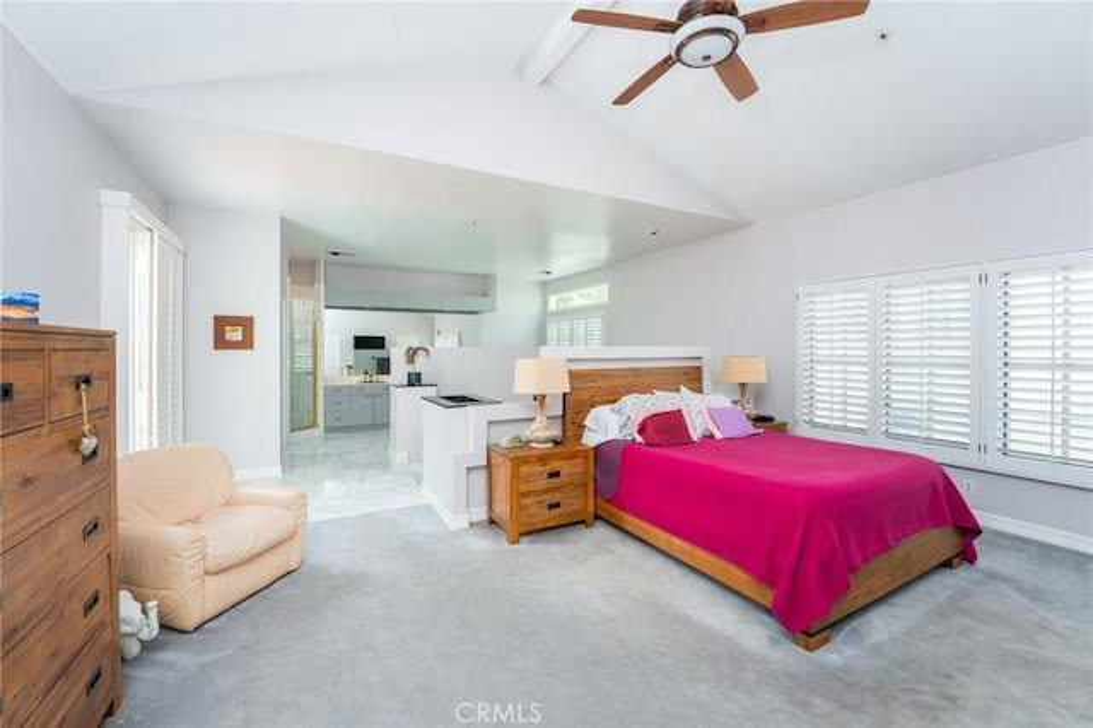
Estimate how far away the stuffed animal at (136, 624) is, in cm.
201.8
